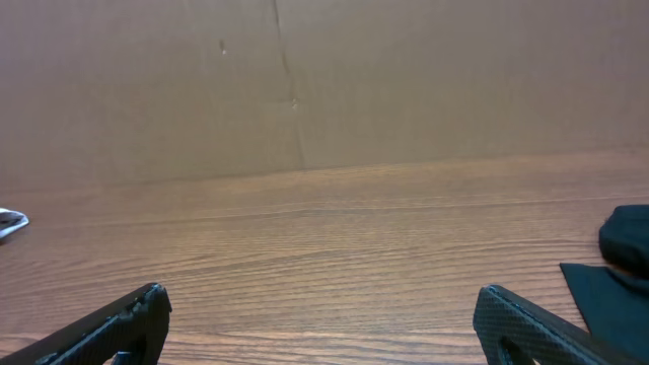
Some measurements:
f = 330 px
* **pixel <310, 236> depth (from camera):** 44 cm
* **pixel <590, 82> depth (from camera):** 53 cm
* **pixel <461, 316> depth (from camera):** 30 cm
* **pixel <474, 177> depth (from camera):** 53 cm
